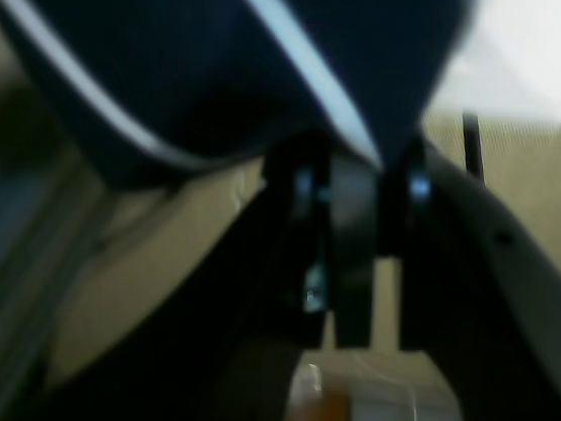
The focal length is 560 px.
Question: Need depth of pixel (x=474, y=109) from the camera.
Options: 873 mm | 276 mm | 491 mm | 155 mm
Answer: 155 mm

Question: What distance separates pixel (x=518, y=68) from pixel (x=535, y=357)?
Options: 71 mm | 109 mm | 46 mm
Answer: 109 mm

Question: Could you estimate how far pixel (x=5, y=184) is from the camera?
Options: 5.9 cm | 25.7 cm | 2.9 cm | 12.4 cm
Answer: 25.7 cm

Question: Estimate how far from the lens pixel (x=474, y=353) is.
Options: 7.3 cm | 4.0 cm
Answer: 7.3 cm

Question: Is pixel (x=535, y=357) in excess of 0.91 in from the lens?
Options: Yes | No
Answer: Yes

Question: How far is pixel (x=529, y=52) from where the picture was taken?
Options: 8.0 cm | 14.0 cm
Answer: 14.0 cm

